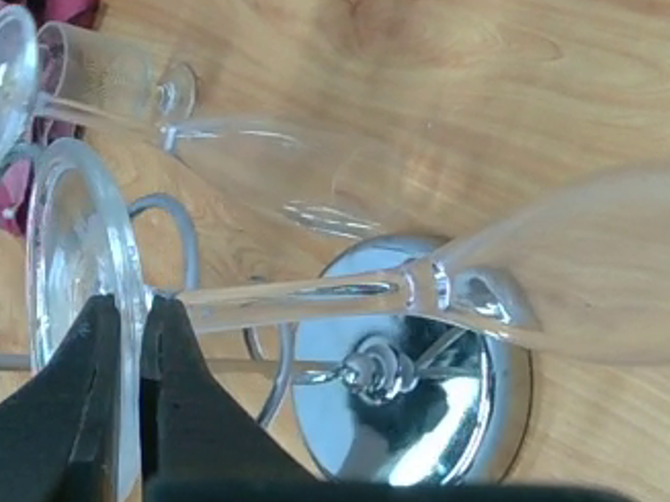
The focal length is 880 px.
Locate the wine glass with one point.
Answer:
[668,259]

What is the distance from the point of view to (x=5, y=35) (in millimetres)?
335

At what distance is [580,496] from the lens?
3.6 cm

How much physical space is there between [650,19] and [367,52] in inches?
6.66

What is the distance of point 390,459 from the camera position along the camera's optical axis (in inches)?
18.17

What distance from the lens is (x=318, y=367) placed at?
19.59 inches

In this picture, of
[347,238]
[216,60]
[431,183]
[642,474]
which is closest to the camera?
[642,474]

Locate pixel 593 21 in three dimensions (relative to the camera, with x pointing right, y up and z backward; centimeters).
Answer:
(11.7, 10.7, -43.0)

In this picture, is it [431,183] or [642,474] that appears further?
[431,183]

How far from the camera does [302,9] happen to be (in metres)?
0.576

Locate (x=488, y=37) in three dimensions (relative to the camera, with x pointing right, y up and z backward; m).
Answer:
(0.077, 0.110, -0.469)

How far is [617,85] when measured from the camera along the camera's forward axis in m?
0.418

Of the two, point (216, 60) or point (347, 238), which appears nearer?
point (347, 238)

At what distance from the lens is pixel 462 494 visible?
35 mm

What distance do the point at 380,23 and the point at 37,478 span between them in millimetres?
481

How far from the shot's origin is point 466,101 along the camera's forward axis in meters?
0.475
